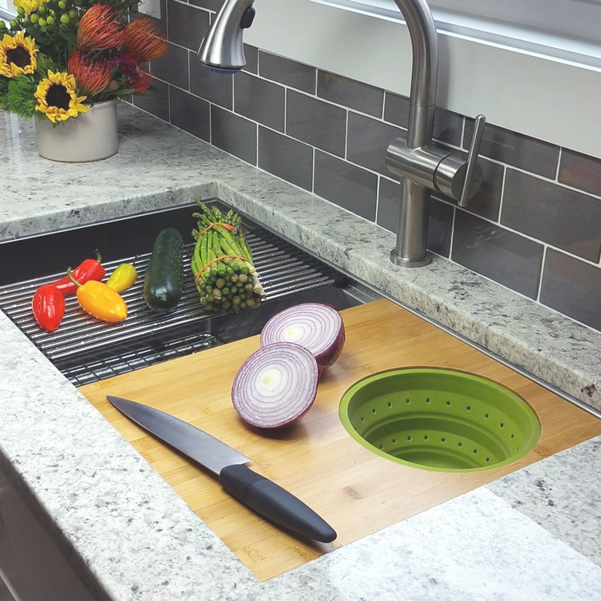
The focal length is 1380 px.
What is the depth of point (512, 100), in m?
1.574
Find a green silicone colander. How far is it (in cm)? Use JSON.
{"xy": [439, 419], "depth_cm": 156.4}
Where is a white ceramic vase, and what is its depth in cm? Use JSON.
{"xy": [80, 136], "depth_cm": 204.9}
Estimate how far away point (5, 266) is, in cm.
181.6
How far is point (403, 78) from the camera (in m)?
1.723
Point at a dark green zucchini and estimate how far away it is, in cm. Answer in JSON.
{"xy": [165, 272], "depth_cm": 167.8}
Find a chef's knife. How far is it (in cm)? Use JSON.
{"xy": [231, 470], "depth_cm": 132.4}
